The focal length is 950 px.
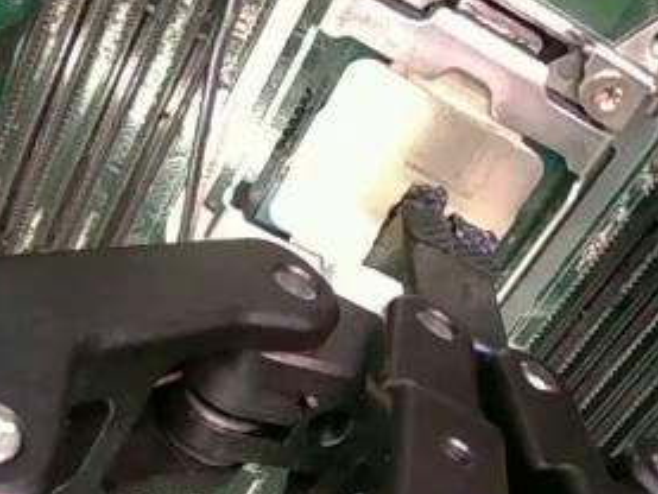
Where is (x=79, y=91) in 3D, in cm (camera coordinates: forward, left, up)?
(18.4, 4.8, 2.9)

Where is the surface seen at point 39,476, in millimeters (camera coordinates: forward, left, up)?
(70, 22, -17)

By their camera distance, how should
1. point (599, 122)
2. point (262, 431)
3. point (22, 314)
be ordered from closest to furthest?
point (22, 314) < point (262, 431) < point (599, 122)

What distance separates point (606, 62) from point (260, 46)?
64 mm

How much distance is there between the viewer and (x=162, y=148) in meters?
0.190

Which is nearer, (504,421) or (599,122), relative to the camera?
(504,421)

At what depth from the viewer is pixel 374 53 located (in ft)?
0.577

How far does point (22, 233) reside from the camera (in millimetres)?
198

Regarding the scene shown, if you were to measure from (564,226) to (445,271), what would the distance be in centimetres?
5.4

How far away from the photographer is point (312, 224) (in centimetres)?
18.8

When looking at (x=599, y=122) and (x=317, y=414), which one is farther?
(x=599, y=122)

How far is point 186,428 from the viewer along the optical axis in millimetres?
107

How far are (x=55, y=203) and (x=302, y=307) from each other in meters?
0.100

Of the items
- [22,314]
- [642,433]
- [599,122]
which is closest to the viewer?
[22,314]

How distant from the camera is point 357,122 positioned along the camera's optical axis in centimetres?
17.9

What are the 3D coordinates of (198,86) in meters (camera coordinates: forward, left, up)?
(0.184, 0.025, 0.030)

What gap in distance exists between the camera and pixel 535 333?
0.203 meters

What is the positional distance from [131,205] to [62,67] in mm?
30

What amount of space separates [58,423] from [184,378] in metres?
0.032

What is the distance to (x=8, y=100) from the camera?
18.4cm

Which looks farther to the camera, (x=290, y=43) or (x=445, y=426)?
(x=290, y=43)

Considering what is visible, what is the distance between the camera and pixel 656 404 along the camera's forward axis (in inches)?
8.21

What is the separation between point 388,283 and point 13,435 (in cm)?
7.3
